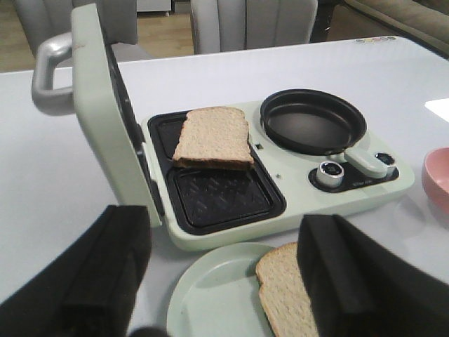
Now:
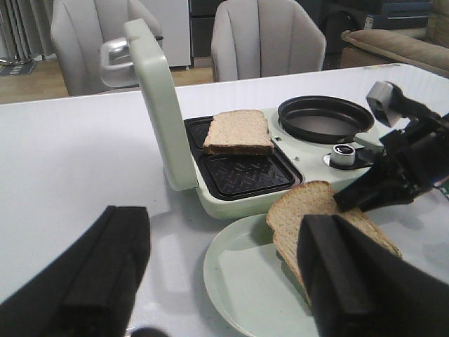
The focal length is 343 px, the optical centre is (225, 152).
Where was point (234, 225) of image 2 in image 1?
[205, 260]
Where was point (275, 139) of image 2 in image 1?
[255, 147]
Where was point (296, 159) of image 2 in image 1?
[278, 176]
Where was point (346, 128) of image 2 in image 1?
[335, 134]
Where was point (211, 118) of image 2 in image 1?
[184, 115]
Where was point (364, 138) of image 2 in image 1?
[354, 157]
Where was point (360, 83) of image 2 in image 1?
[352, 65]
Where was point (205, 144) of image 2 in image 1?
[175, 156]
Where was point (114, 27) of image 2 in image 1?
out of view
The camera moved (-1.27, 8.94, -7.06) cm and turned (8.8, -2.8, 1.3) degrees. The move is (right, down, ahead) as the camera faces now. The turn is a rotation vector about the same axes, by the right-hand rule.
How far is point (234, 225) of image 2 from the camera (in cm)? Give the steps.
Same point in image 1: (205, 260)
Lens distortion: small
Without the rotation = (205, 260) rotated by (-8.8, 2.8, -1.3) degrees = (224, 321)
Disparity in y = 321 − 225 = 96 px
Pixels from centre = 321 − 152 = 169 px
Depth = (focal length × move down − pixels from centre × move ahead) / disparity = (343 × 8.94 − 169 × (-7.06)) / 96 = (3066.42 − (-1193.14)) / 96 = 4259.56 / 96 = 44.4 cm
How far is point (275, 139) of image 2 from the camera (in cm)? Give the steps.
Same point in image 1: (255, 147)
Lens distortion: small
Without the rotation = (255, 147) rotated by (-8.8, 2.8, -1.3) degrees = (273, 199)
Disparity in y = 199 − 139 = 60 px
Pixels from centre = 199 − 152 = 47 px
Depth = (focal length × move down − pixels from centre × move ahead) / disparity = (343 × 8.94 − 47 × (-7.06)) / 60 = (3066.42 − (-331.82)) / 60 = 3398.24 / 60 = 56.6 cm
